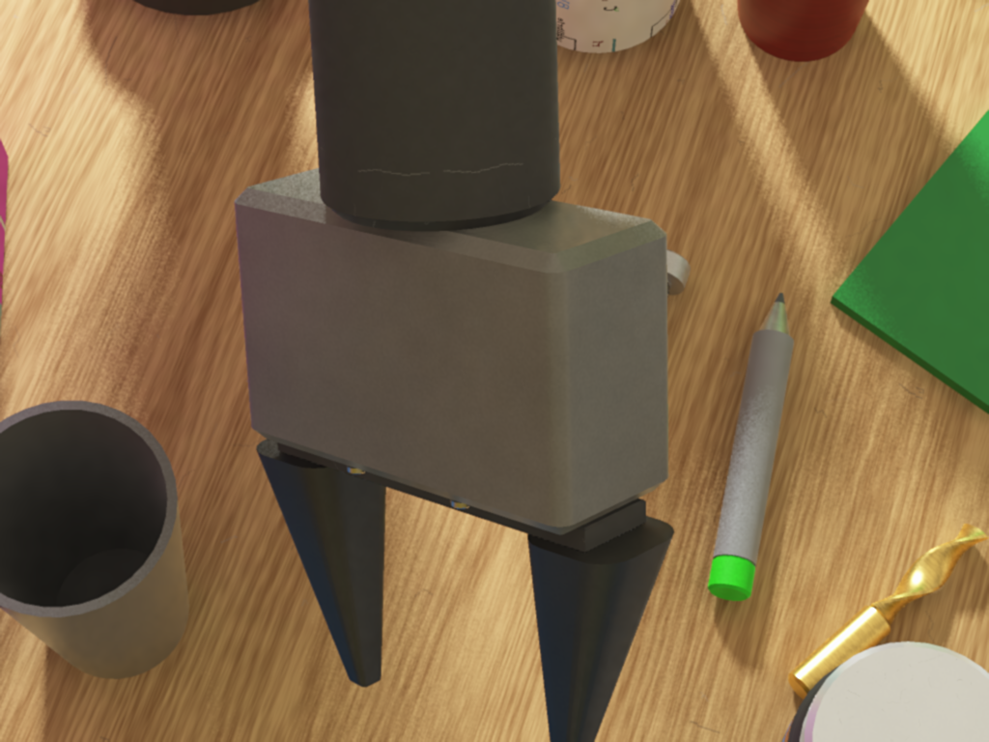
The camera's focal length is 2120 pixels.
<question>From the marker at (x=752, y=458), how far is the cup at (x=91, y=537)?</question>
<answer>The distance of the marker at (x=752, y=458) from the cup at (x=91, y=537) is about 0.226 meters.</answer>
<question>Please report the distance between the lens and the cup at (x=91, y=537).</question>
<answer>The camera sees the cup at (x=91, y=537) at a depth of 0.711 meters.</answer>
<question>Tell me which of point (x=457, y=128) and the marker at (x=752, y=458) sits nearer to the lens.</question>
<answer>Of point (x=457, y=128) and the marker at (x=752, y=458), nearest the camera position is point (x=457, y=128).</answer>
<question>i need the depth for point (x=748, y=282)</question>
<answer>The depth of point (x=748, y=282) is 0.767 meters.</answer>
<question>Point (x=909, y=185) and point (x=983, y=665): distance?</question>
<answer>The straight-line distance between point (x=909, y=185) and point (x=983, y=665) is 0.183 meters.</answer>
